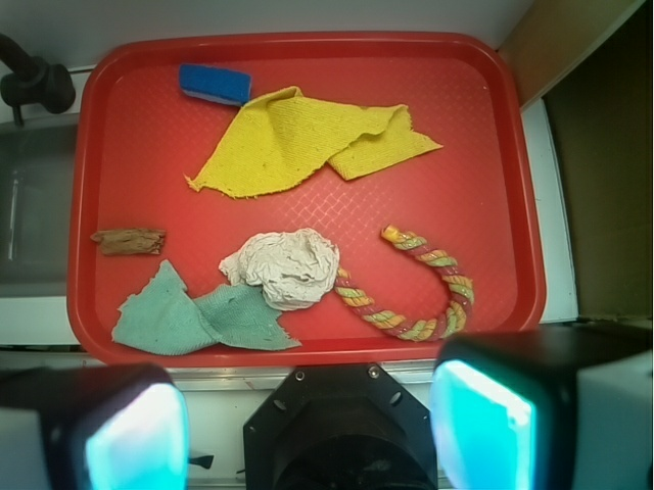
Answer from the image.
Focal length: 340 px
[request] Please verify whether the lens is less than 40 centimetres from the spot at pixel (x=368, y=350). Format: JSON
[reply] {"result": true}
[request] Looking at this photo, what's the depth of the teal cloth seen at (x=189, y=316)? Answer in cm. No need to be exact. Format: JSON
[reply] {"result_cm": 27}
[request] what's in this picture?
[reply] a tray seen from above holding a few pieces of cloth, a curved twisted rope, a crumpled ball of paper or fabric, a small block and a small brown piece, with parts of a gripper at the bottom.
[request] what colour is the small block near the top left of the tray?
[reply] blue
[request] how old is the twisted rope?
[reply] can't tell from the photo
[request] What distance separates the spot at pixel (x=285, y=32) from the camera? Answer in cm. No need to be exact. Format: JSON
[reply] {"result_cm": 31}
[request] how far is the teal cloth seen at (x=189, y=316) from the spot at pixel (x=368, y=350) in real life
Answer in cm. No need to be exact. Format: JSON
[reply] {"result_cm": 14}
